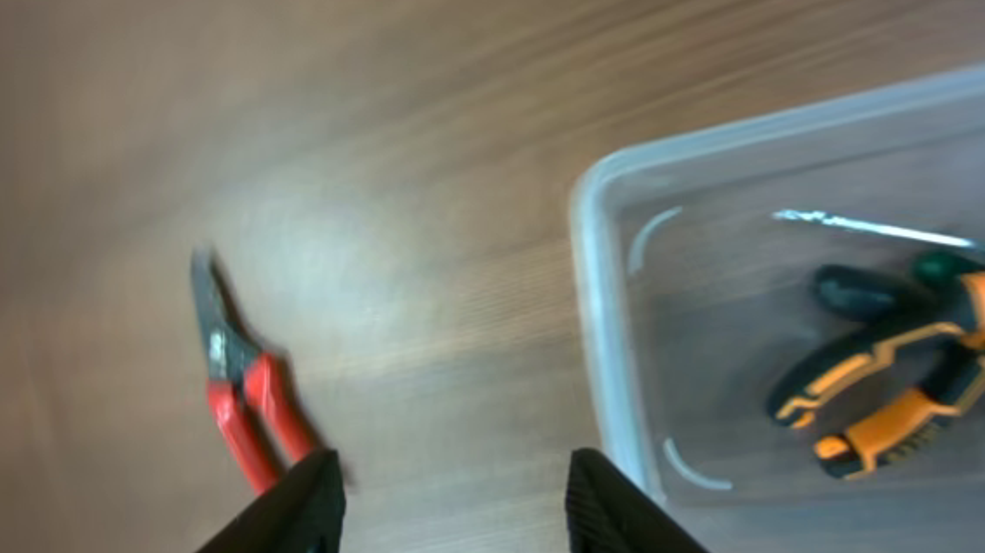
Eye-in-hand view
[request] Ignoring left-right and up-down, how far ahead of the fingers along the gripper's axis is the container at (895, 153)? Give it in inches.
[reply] Approximately 7.7 inches.
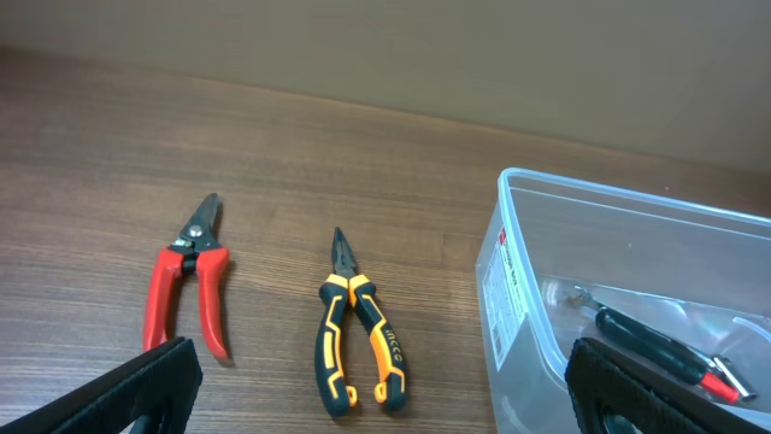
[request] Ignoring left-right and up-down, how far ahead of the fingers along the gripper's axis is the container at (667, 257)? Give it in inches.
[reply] Approximately 8.6 inches.
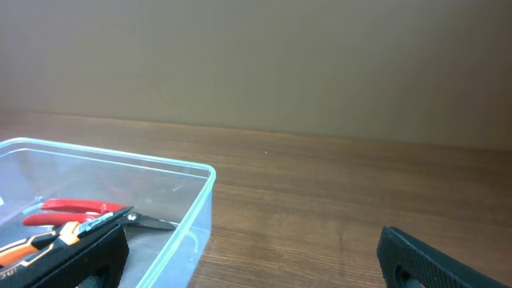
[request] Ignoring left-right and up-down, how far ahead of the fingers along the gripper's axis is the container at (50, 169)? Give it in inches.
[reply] Approximately 9.7 inches.
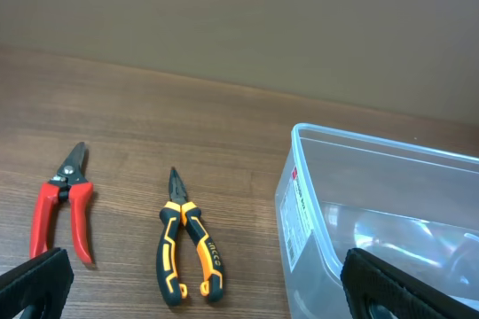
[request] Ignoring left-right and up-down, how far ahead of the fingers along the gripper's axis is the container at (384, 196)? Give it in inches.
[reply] Approximately 8.8 inches.
